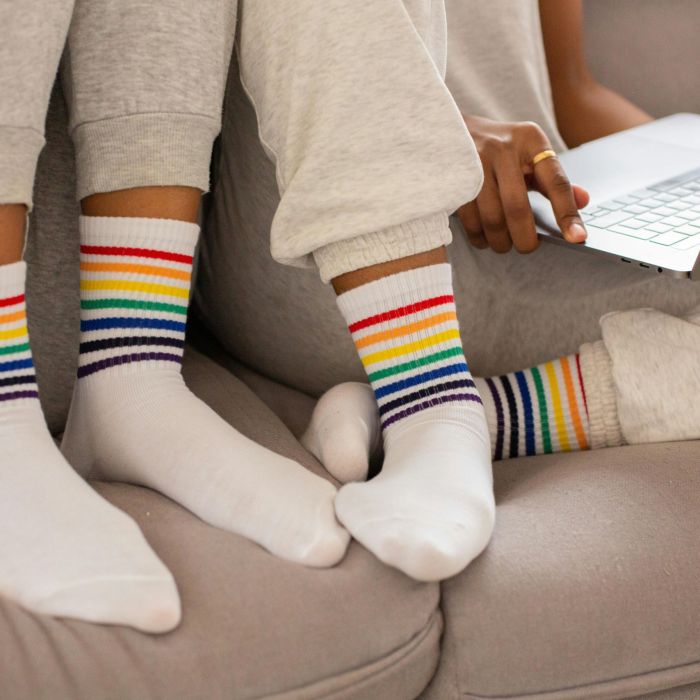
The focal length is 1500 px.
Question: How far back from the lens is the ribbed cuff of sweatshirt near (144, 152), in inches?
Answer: 42.0 inches.

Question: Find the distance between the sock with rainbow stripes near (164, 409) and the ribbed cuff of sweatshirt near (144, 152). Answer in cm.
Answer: 18.4 centimetres.

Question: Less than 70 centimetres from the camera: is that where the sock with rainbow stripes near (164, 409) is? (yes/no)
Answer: No.

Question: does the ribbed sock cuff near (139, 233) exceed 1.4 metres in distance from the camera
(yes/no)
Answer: No.

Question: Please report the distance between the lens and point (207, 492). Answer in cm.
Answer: 103.5 centimetres.

